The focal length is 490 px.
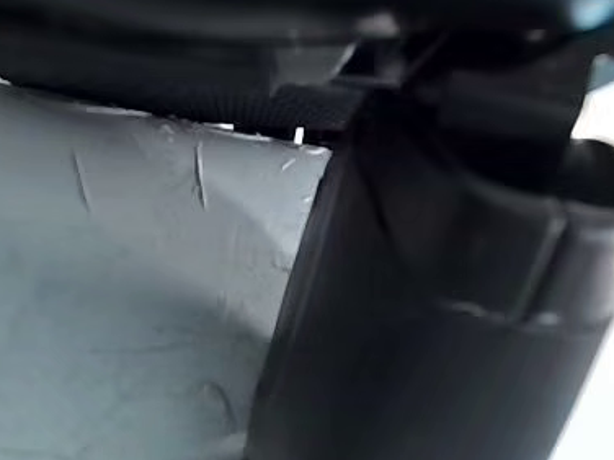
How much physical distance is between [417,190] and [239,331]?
4.3cm

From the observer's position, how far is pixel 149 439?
78 mm

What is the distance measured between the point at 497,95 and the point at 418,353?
0.091ft

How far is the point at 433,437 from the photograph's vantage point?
56mm

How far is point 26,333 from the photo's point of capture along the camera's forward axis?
7.2 centimetres

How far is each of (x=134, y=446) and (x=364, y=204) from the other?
5.5 centimetres

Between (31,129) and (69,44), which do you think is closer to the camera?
(69,44)

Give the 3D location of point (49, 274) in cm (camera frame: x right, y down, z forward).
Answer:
(-4.0, 0.7, 7.4)

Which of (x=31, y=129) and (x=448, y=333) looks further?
(x=31, y=129)

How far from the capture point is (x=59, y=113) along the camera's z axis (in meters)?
0.077

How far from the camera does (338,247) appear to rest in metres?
0.059

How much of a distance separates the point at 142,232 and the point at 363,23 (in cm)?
4.8

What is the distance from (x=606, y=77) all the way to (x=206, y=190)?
5.7 centimetres

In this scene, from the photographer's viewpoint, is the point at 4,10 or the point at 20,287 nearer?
the point at 4,10

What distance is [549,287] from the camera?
0.167 feet

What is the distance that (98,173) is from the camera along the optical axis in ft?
0.256

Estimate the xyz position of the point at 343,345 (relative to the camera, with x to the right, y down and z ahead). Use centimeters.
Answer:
(0.4, 1.4, 6.0)

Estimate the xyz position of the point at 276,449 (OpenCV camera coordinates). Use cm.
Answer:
(-0.4, 3.1, 7.0)

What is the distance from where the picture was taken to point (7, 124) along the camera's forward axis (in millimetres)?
75

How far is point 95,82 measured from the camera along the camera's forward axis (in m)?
0.066

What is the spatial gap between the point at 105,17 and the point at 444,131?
0.037 m
